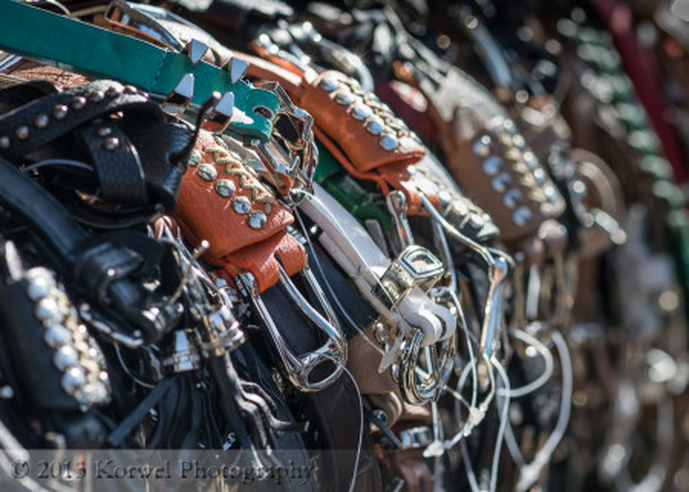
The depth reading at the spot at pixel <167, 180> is 35.7cm.
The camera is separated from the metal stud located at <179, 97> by 38.8cm.
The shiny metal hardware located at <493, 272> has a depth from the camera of 44.5cm.
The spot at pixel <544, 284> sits 55.6cm from the camera.
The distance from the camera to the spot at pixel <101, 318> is 34.4cm.
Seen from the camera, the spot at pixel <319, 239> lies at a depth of 42.9cm.
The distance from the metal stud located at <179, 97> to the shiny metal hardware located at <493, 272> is 13.3cm.
